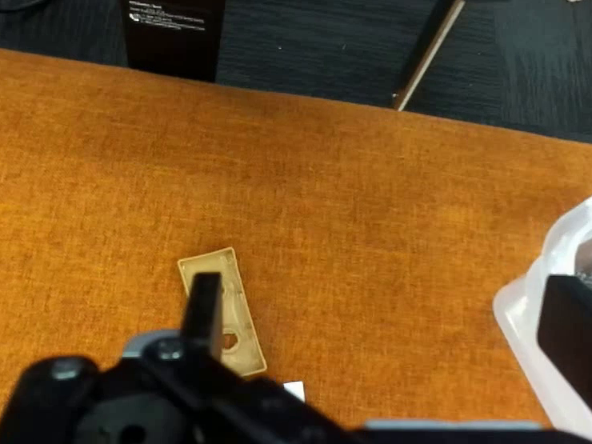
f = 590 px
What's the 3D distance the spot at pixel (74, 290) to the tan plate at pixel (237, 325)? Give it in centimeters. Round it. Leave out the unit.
12
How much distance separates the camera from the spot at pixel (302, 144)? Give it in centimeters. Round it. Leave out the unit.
47
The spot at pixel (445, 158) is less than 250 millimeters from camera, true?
no
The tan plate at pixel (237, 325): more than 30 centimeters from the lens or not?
yes
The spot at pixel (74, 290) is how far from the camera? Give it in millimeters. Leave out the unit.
409
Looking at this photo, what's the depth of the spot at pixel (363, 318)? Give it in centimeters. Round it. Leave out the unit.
44
